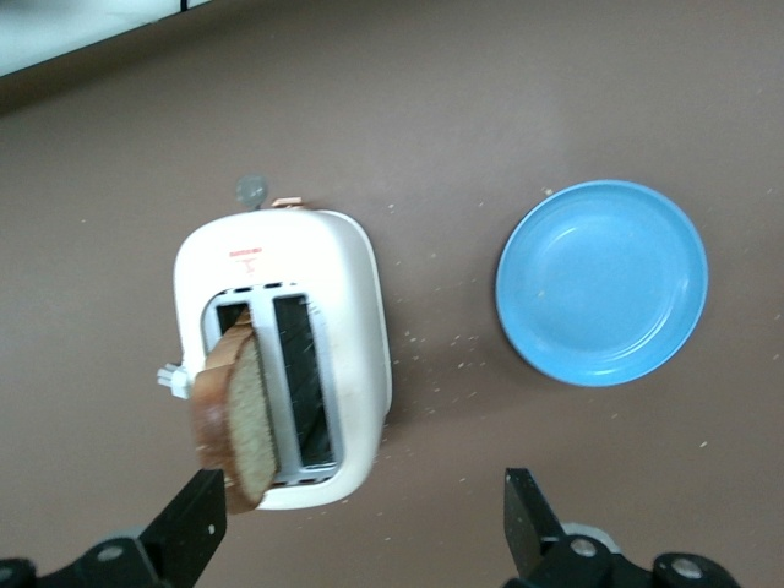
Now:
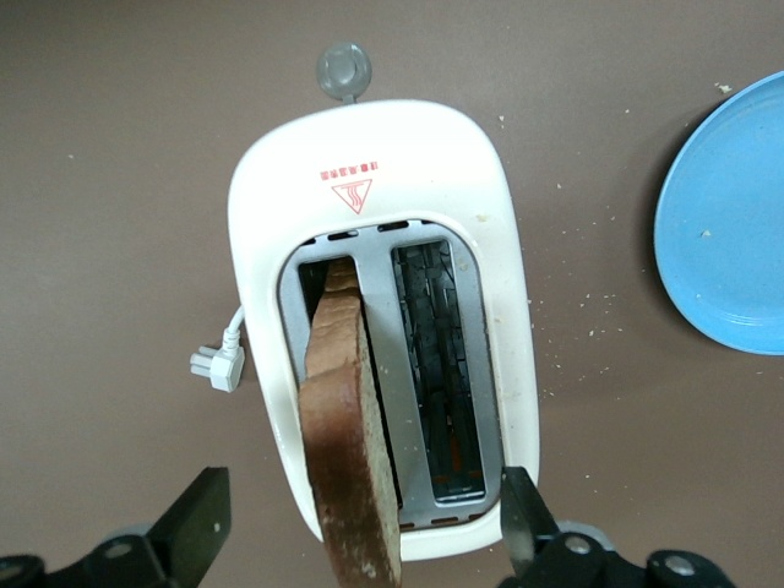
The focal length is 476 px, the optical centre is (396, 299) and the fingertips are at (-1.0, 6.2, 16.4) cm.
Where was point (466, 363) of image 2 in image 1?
[320, 373]
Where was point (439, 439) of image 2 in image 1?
[310, 427]
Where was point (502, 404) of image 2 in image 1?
[341, 401]
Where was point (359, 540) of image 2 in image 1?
[219, 460]
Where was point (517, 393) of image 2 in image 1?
[351, 393]
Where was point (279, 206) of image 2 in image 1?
[204, 270]
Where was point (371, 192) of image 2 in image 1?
[258, 265]
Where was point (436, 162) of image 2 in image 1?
[297, 249]
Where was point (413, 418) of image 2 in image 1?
[286, 408]
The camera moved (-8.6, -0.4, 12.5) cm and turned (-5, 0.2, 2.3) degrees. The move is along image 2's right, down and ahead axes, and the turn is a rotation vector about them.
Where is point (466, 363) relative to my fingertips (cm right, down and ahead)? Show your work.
Match in image 1: (320, 373)
Lens distortion: small
With the camera's turn undone = (320, 373) rotated by (5, -0.2, -2.3) degrees = (321, 334)
Parallax in x = 321 - 466 = -145 px
Pixels from centre = 321 - 396 = -75 px
Depth = (focal length * move right - pixels from centre * move ahead) / parallax = (476 * (-8.6) - (-75) * 12.5) / (-145) = (-4093.6 - (-937.5)) / (-145) = -3156.1 / (-145) = 21.8 cm
Right of the camera = (x - centre x) * depth / focal length = (466 - 396) * 21.8 / 476 = 3.2 cm
Down from the camera = (y - centre y) * depth / focal length = (363 - 299) * 21.8 / 476 = 2.9 cm
From the fingertips = (right, down, depth) - fingertips = (3.2, 2.9, 21.8) - (-1.0, 6.2, 16.4) = (4.2, -3.3, 5.4) cm
Would closing now pinch that exact spot? no
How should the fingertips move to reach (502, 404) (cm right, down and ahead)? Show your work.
Match in image 1: (341, 401)
Lens distortion: small
With the camera's turn undone = (341, 401) rotated by (5, -0.2, -2.3) degrees = (343, 360)
Parallax in x = 343 - 502 = -159 px
Pixels from centre = 343 - 396 = -53 px
Depth = (focal length * move right - pixels from centre * move ahead) / parallax = (476 * (-8.6) - (-53) * 12.5) / (-159) = (-4093.6 - (-662.5)) / (-159) = -3431.1 / (-159) = 21.6 cm
Right of the camera = (x - centre x) * depth / focal length = (502 - 396) * 21.6 / 476 = 4.8 cm
Down from the camera = (y - centre y) * depth / focal length = (404 - 299) * 21.6 / 476 = 4.8 cm
From the fingertips = (right, down, depth) - fingertips = (4.8, 4.8, 21.6) - (-1.0, 6.2, 16.4) = (5.8, -1.4, 5.2) cm
Would closing now pinch that exact spot? no
